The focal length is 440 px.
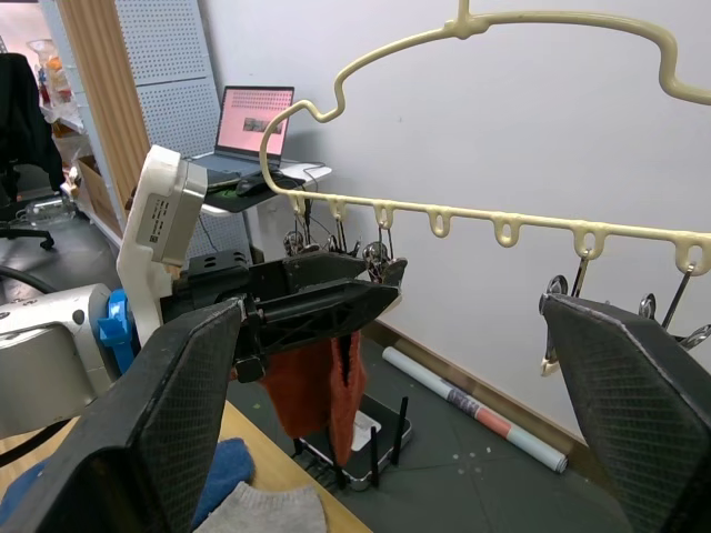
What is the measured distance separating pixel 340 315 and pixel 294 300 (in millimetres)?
20

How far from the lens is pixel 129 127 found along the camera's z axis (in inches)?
18.55

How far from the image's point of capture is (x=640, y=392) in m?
0.07

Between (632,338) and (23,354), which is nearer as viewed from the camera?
(632,338)

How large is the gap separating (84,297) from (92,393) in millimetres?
42

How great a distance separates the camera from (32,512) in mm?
53

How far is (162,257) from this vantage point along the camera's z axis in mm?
168

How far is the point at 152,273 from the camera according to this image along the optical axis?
16.9 cm

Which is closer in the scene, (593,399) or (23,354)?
(593,399)

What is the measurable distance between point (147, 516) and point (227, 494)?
36.3 cm

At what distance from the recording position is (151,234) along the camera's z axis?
16.1cm

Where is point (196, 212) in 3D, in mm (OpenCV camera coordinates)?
(-61, -20, 166)

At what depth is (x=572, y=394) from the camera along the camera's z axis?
0.09 metres

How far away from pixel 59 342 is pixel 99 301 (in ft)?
0.08

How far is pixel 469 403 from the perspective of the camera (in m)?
1.19

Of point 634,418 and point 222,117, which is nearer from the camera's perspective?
point 634,418

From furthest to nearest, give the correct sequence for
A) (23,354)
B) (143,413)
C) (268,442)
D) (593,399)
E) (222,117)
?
(222,117) > (268,442) > (23,354) > (593,399) > (143,413)

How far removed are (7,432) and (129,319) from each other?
6.5cm

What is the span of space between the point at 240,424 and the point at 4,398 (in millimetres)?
297

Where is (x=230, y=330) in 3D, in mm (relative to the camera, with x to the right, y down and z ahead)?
(-28, 15, 97)

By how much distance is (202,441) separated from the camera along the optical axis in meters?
0.08

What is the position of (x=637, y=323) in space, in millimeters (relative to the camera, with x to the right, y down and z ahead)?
(50, 11, 75)

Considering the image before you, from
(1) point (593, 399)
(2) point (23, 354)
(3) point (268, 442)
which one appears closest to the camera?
(1) point (593, 399)
